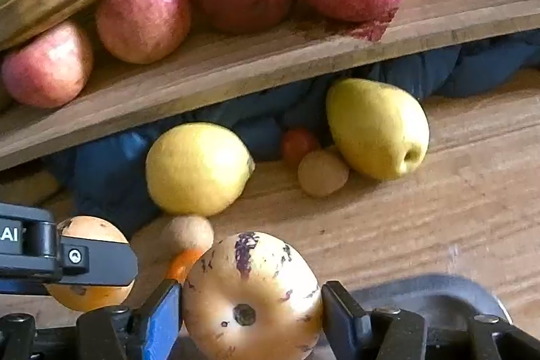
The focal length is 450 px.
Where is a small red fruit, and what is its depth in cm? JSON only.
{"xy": [298, 144], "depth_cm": 27.1}
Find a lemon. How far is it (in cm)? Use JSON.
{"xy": [197, 168], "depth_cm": 24.6}
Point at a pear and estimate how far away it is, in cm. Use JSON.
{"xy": [377, 126], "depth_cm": 22.7}
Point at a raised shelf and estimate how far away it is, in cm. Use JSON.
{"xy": [487, 8], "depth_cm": 23.2}
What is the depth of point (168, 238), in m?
0.249
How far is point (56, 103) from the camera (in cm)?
28.0
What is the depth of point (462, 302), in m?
0.181
